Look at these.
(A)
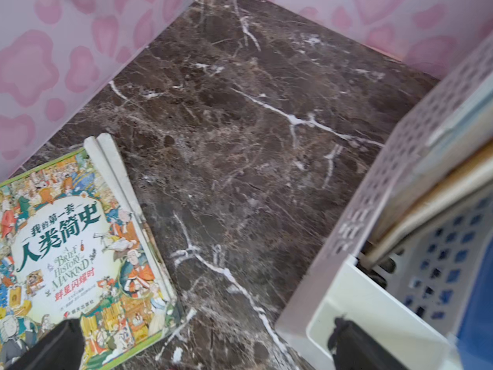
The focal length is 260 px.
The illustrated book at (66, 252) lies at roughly ten inches from the camera.
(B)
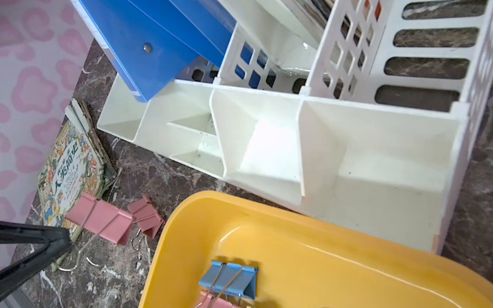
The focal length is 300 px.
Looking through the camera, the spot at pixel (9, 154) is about twenty-three inches away.
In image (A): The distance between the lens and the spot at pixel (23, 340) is nine inches.
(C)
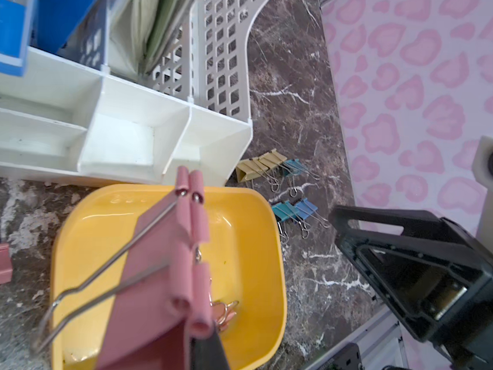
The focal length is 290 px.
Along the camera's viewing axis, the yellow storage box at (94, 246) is ten inches out.
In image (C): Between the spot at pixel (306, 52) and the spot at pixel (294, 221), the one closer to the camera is the spot at pixel (294, 221).
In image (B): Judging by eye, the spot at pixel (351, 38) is eight inches from the camera.
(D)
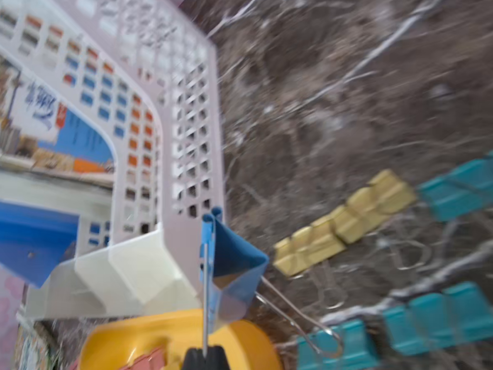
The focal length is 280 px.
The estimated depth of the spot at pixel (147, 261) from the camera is eleven inches.
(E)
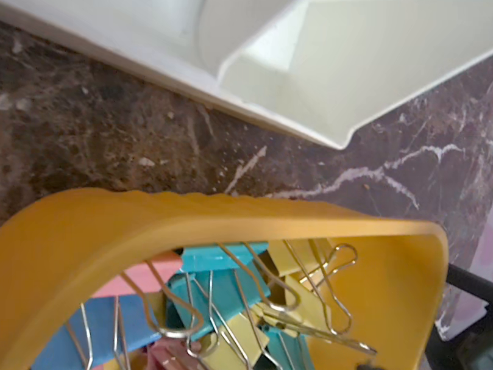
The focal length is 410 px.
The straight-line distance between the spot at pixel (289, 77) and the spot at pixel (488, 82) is twelve inches.
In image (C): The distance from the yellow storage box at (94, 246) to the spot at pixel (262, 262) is eight inches.
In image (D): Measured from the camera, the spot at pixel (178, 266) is nine inches away.
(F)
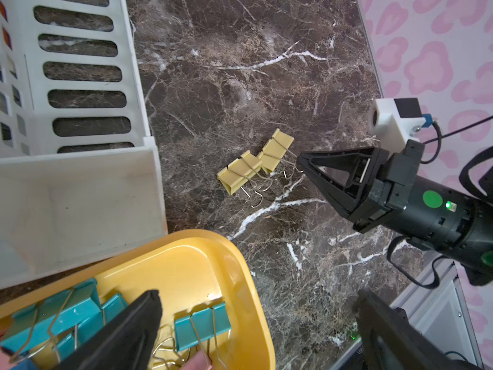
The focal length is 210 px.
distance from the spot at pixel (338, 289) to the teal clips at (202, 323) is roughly eight inches
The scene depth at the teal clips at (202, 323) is eight inches.
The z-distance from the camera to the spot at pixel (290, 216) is eleven inches.
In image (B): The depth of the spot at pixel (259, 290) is ten inches.
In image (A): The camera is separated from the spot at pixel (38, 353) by three inches.
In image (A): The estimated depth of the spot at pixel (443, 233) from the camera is twelve inches.
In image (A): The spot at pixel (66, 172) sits eleven inches from the camera.
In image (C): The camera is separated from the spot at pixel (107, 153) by ten inches.
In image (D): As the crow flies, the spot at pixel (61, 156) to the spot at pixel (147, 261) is six inches.
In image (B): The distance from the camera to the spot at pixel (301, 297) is nine inches.
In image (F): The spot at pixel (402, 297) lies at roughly fourteen inches from the camera.
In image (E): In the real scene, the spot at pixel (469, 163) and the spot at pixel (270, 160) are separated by twelve inches, point to point.
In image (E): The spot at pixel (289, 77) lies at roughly eight inches from the camera.
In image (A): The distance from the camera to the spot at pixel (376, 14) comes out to eighteen inches.
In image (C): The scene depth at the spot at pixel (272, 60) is twenty-one inches.
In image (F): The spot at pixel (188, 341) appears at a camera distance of eight inches.
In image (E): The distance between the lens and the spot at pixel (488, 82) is seventeen inches.
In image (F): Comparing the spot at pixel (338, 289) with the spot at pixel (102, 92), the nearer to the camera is the spot at pixel (102, 92).
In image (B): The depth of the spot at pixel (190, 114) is twelve inches.
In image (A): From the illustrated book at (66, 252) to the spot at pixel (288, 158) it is eleven inches.
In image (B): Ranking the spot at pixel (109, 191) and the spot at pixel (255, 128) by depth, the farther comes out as the spot at pixel (109, 191).
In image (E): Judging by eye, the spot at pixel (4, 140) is five inches from the camera.
